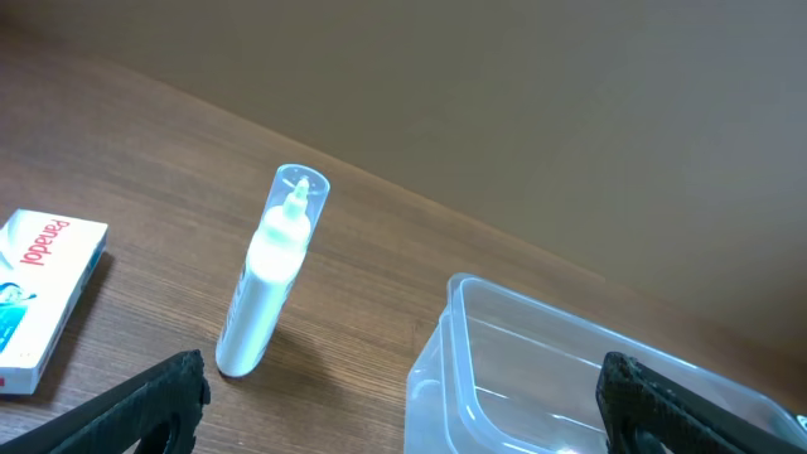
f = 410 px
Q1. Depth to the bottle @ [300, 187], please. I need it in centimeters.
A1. 22.1

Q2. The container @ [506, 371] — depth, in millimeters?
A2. 313

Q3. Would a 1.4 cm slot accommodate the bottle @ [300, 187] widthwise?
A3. no

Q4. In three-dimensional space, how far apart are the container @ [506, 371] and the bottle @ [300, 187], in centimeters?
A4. 20.9

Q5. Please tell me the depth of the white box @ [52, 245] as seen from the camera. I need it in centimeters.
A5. 24.8

